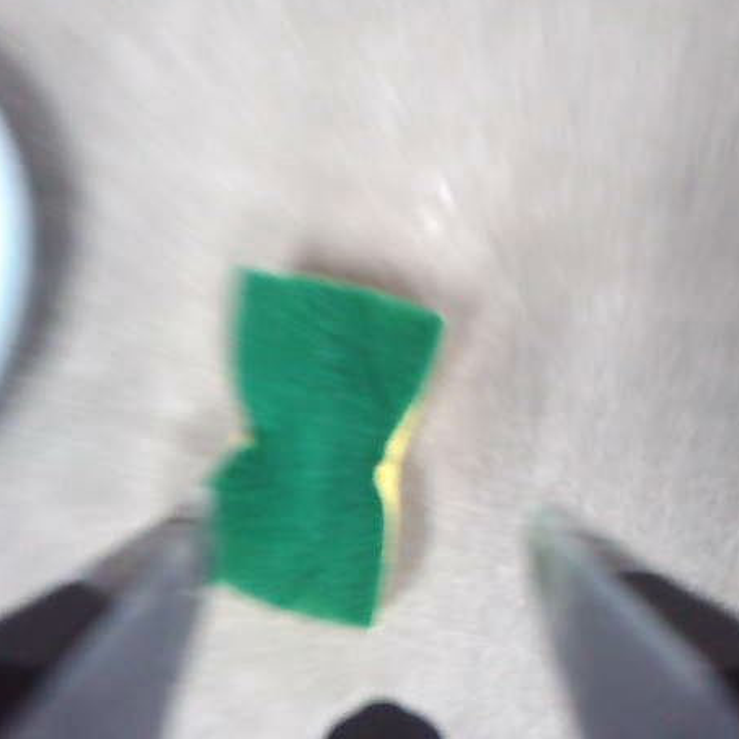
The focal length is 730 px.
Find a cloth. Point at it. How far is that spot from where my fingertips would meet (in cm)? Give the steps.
Where the fingertips would meet: pixel (371, 513), depth: about 13.4 cm
Cloth: pixel (318, 441), depth: about 22.0 cm
Ahead = object depth - fingertip depth = 22.0 - 13.4 = 8.6 cm
Right of the fingertips: about -1.6 cm
Down from the fingertips: about -0.5 cm
Straight-line distance = sqrt(ahead^2 + right^2 + down^2) = sqrt(8.6^2 + (-1.6)^2 + (-0.5)^2) = 8.8 cm
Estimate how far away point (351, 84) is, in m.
0.269
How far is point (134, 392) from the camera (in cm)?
26.8
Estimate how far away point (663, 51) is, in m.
0.253
